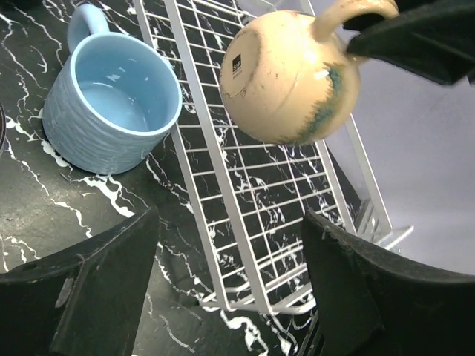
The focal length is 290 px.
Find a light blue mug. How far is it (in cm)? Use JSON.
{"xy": [113, 104], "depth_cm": 29.7}
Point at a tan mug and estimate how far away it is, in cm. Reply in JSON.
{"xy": [289, 77], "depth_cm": 18.9}
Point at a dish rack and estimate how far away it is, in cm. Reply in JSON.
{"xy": [257, 187], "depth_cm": 40.9}
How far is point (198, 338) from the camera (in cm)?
29.4
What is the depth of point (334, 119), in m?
0.214
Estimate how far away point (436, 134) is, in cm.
49.6
